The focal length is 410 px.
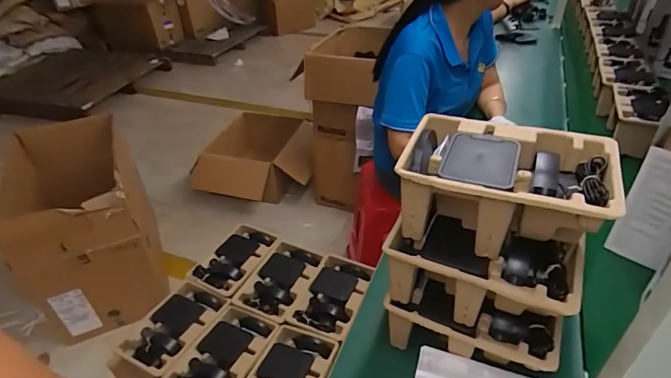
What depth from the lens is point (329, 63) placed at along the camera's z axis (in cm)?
168.4

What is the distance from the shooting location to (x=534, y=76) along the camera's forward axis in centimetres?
150.7

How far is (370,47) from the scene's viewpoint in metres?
1.989

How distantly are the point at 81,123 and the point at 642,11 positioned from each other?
8.012 feet

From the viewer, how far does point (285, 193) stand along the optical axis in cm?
213.1

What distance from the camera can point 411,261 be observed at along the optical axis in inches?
19.62

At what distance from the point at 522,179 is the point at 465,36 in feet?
2.534

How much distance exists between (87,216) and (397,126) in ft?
3.224

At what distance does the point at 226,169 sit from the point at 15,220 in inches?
35.23

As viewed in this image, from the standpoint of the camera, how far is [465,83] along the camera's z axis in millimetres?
1099

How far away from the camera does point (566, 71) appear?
5.072 ft

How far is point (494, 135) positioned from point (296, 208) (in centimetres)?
166.3

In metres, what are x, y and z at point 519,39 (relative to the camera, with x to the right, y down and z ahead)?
(0.798, -0.648, 1.779)

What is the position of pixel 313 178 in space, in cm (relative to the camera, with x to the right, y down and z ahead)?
(-10.6, -5.2, 204.2)

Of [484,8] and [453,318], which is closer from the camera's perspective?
[453,318]

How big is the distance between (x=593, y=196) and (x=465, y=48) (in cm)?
82.8

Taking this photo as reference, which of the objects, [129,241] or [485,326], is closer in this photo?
[485,326]

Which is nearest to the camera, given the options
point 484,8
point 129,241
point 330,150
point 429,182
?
point 429,182

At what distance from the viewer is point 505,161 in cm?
45.9

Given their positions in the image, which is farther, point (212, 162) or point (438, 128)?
point (212, 162)

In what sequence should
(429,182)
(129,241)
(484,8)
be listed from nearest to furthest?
(429,182), (484,8), (129,241)

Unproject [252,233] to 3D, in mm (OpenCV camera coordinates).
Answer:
(-233, 124, 1173)

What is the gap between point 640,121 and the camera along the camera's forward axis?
97.7cm
